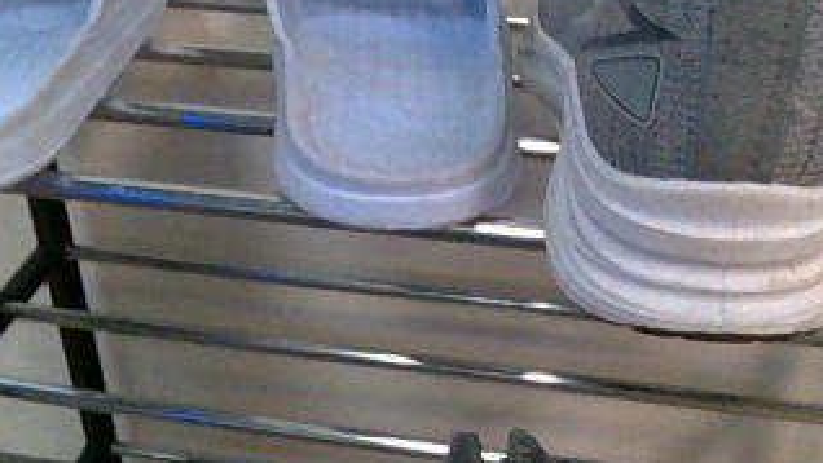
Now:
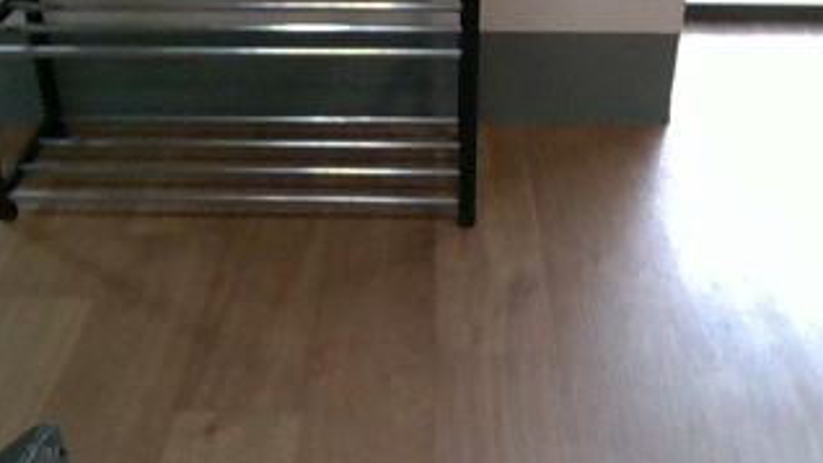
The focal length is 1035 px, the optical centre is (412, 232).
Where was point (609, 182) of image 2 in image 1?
hidden
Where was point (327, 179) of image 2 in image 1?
hidden
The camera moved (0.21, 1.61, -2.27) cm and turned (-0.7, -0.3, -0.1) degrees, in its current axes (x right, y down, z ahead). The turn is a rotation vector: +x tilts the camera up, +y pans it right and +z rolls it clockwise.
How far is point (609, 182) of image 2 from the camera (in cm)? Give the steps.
In image 1: hidden, so can't triangulate
Estimated depth ≈ 116.1 cm
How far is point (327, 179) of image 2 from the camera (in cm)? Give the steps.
In image 1: hidden, so can't triangulate
Estimated depth ≈ 115.7 cm
